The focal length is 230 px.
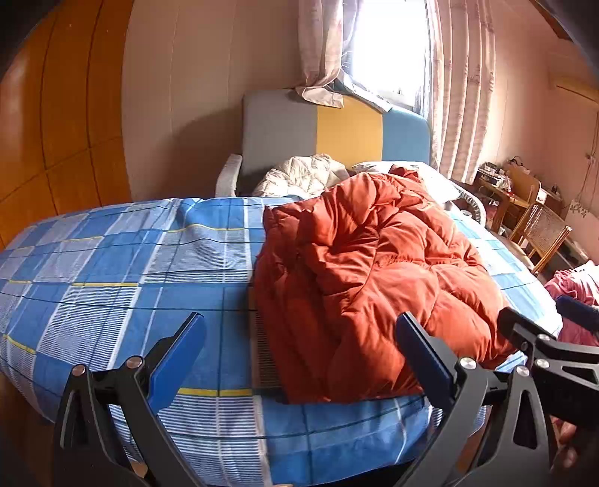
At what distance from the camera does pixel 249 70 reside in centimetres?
102.9

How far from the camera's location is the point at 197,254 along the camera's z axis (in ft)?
1.138

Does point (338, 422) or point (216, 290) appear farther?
point (216, 290)

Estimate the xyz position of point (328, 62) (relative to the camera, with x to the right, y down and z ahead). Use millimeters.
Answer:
(157, -947, 872)

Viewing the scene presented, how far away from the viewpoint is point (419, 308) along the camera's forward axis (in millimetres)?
161

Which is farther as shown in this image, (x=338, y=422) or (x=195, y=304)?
(x=195, y=304)

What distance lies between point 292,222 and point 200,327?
178mm

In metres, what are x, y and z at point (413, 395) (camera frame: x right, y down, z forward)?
(0.118, 0.148, 0.179)

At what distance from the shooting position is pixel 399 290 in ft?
0.576

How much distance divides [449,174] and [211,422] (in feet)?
5.856

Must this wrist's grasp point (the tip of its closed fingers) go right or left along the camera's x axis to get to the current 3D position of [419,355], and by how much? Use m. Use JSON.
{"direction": "right", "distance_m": 0.052}

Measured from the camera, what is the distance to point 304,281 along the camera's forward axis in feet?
0.739

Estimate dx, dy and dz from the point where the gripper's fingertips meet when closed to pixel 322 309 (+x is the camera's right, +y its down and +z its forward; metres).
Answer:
(0.022, 0.019, 0.072)

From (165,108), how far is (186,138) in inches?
10.51

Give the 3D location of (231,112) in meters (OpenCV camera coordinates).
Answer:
(-0.397, -0.815, 1.159)

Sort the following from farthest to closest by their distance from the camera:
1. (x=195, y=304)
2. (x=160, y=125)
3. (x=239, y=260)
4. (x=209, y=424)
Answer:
(x=160, y=125) > (x=239, y=260) > (x=195, y=304) > (x=209, y=424)

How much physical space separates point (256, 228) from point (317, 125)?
2.770 ft

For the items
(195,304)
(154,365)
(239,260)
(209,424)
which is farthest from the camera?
(239,260)

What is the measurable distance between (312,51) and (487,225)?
1.807 metres

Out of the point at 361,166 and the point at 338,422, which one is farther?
the point at 361,166

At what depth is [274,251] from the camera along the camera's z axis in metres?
0.258

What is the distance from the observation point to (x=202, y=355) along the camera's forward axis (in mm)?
206

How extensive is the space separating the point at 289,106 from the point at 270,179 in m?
0.446

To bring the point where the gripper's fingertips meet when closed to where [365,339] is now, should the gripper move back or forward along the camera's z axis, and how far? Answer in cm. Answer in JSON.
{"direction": "forward", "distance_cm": 2.1}

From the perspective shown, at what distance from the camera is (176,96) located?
1.036 m

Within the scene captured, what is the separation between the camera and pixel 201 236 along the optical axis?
0.389 m

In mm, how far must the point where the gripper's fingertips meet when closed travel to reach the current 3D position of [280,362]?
100
